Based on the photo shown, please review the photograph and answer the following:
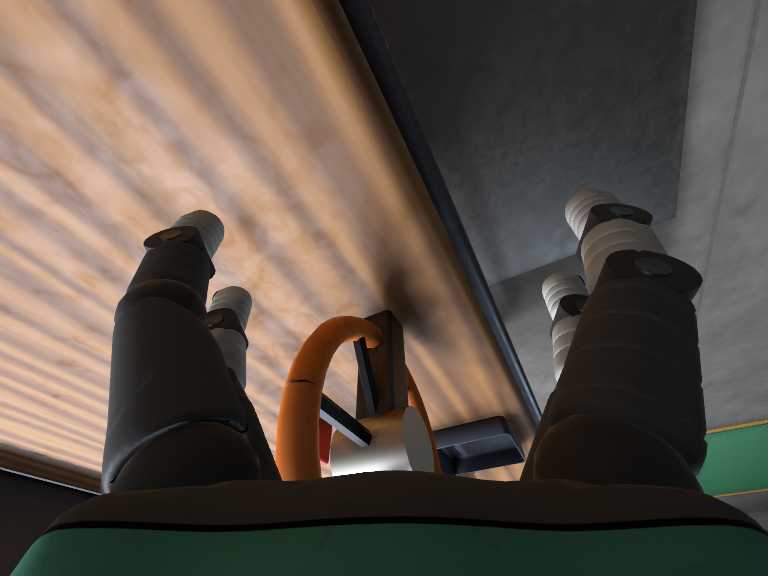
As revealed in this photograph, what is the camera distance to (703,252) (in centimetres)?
134.2

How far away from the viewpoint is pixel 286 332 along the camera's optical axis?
34.7 cm

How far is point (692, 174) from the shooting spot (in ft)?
3.651

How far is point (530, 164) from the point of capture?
3.524ft

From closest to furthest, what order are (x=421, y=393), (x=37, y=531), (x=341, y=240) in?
(x=341, y=240) → (x=421, y=393) → (x=37, y=531)

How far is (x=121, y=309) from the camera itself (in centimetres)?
7.3

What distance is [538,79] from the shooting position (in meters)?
0.910

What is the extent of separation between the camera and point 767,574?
1.01 inches

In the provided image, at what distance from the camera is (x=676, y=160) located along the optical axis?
1072 millimetres

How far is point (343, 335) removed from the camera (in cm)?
23.5

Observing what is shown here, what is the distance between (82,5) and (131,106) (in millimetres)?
47

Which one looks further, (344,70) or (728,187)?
(728,187)

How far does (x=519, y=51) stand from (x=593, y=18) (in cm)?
18.6

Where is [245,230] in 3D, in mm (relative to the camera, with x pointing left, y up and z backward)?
(113, 47, -260)

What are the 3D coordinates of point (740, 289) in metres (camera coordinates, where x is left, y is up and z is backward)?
(-1.671, -0.007, -1.490)

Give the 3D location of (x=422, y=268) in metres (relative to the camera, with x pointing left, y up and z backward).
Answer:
(-0.035, 0.018, -0.290)

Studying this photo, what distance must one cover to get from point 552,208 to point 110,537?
1366 millimetres

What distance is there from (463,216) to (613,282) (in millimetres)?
1192

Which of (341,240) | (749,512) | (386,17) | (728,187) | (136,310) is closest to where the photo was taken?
(136,310)

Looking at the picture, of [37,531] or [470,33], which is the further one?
[470,33]

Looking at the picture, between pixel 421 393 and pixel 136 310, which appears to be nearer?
pixel 136 310

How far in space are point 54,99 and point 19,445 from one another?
651 mm

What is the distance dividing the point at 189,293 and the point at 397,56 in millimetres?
1017
